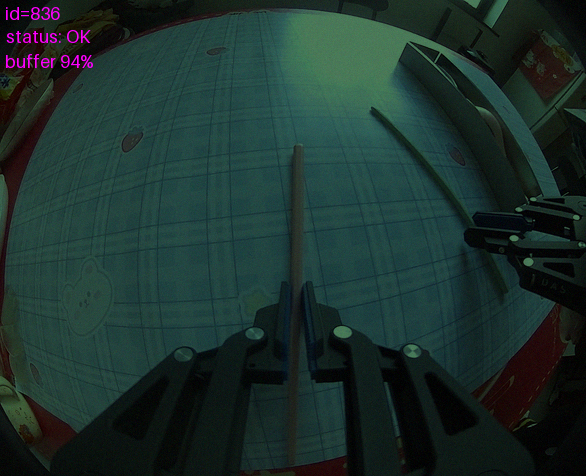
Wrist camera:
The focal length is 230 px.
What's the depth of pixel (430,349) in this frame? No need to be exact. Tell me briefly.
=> I'd estimate 125 mm.
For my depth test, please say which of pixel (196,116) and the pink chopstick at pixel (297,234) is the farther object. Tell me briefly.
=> Pixel (196,116) is more distant.
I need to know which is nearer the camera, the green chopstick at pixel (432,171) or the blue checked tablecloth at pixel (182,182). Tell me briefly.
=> The closer one is the blue checked tablecloth.
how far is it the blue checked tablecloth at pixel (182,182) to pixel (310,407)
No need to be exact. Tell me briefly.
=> approx 172 mm
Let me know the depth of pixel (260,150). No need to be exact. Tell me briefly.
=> Depth: 157 mm.
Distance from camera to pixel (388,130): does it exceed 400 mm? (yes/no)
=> no
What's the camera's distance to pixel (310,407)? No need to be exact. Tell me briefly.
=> Its depth is about 109 mm.
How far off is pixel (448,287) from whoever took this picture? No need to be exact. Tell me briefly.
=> Approximately 140 mm.
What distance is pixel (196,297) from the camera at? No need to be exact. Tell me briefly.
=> The camera is 123 mm from pixel (196,297).
